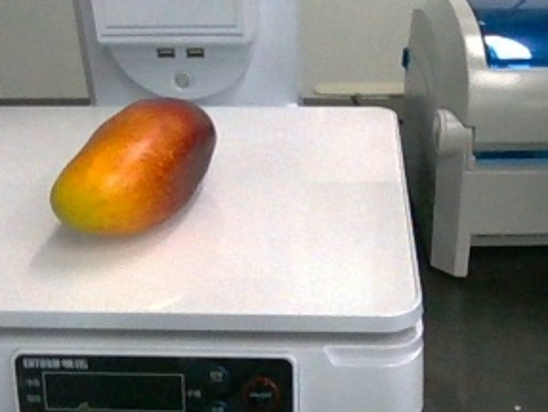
I want the one farther from the camera, point column 119, row 376 or point column 434, row 401. Answer: point column 434, row 401
Find the distance between the mango at column 134, row 164 and the camera. Answer in millimeters. Answer: 397
quick check: point column 417, row 12 or point column 472, row 52 closer to cam? Answer: point column 472, row 52
If I'm looking through this camera, how far away is point column 25, row 369, in millimeters? Answer: 364
What's the depth to point column 60, row 355, in millimeters? Answer: 361
What's the camera's distance to point column 205, row 8, in millimeters? Answer: 610
Quick check: how far is the mango at column 134, row 164 from point column 60, row 355, in millimeters? Answer: 101
